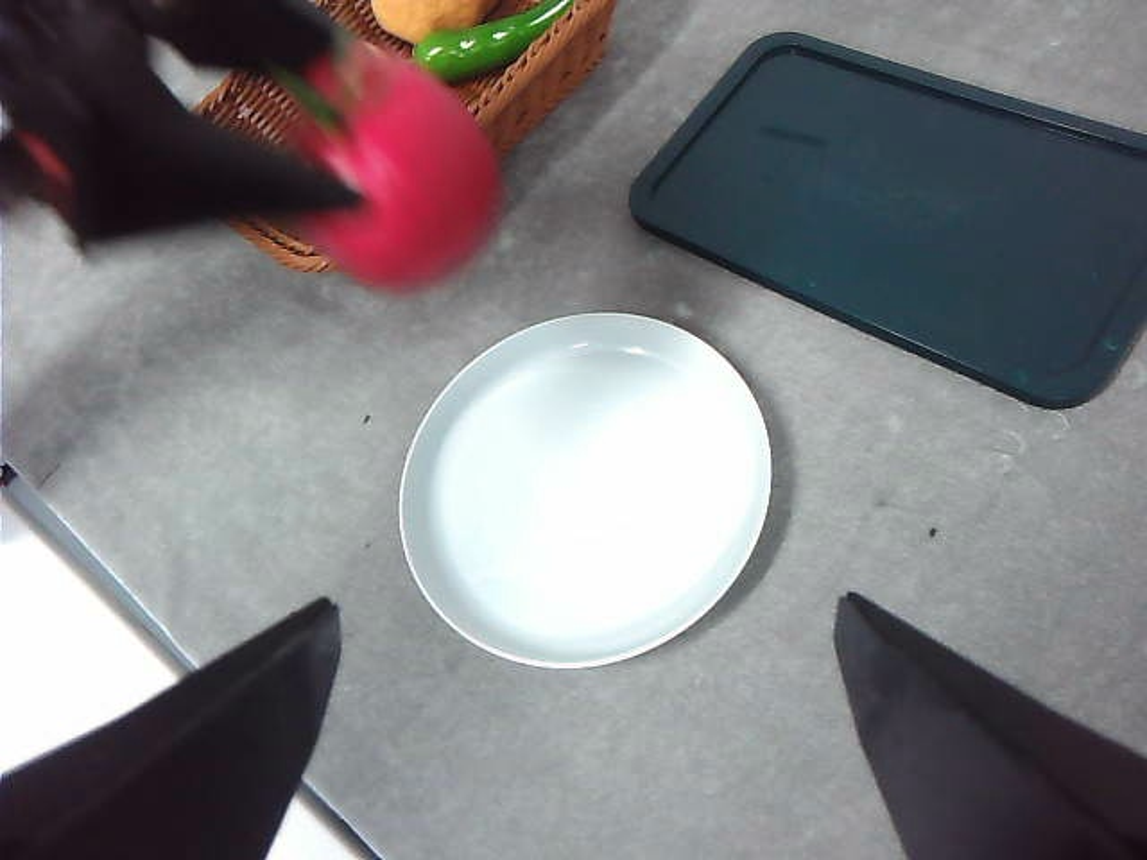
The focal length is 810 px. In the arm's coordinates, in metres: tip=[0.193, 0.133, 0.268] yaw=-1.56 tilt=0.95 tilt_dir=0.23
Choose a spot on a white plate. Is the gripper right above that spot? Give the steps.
White plate: at (586, 475)
Where the gripper would land: (754, 809)
Error right in the picture ≈ -0.066 m
Error up in the picture ≈ 0.152 m
Picture right, in the arm's axes = (cos(yaw), sin(yaw)) = (cos(-1.56), sin(-1.56)) = (0.011, -1.000)
Picture up, in the arm's axes = (-sin(yaw), cos(yaw)) = (1.000, 0.011)
Move = error right × picture right + error up × picture up = -0.066 × (0.011, -1.000) + 0.152 × (1.000, 0.011) = (0.151, 0.068) m
Goal = tip + move = (0.193, 0.133) + (0.151, 0.068) = (0.344, 0.201) m
Distance to move = √(0.151² + 0.068²) = 0.166 m
Lined up (within 0.02 m)? 0.166 ≥ 0.02, so no
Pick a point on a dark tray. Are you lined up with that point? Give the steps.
Dark tray: at (957, 219)
Where the gripper would land: (754, 809)
Error right in the picture ≈ 0.133 m
Error up in the picture ≈ 0.276 m
Picture right, in the arm's axes = (cos(yaw), sin(yaw)) = (cos(-1.56), sin(-1.56)) = (0.011, -1.000)
Picture up, in the arm's axes = (-sin(yaw), cos(yaw)) = (1.000, 0.011)
Move = error right × picture right + error up × picture up = 0.133 × (0.011, -1.000) + 0.276 × (1.000, 0.011) = (0.277, -0.130) m
Goal = tip + move = (0.193, 0.133) + (0.277, -0.130) = (0.470, 0.003) m
Distance to move = √(0.277² + (-0.130)²) = 0.306 m
Lined up (within 0.02 m)? 0.306 ≥ 0.02, so no
